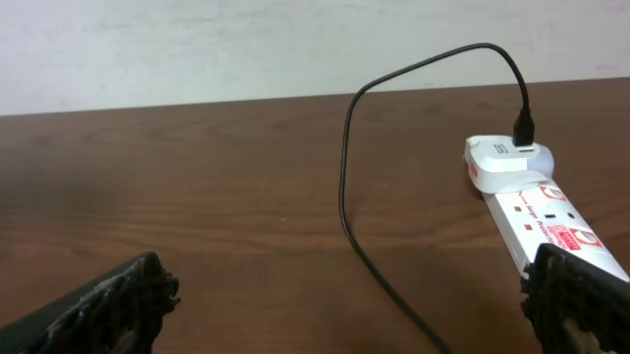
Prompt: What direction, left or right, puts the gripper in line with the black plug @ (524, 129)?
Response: right

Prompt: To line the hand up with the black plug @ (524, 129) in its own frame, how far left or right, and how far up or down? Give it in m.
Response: right 0.164, down 0.047

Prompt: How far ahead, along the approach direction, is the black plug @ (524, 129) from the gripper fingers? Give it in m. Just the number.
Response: 0.233

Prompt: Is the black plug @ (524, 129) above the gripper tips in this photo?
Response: yes

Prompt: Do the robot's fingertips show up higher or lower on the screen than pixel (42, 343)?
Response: higher

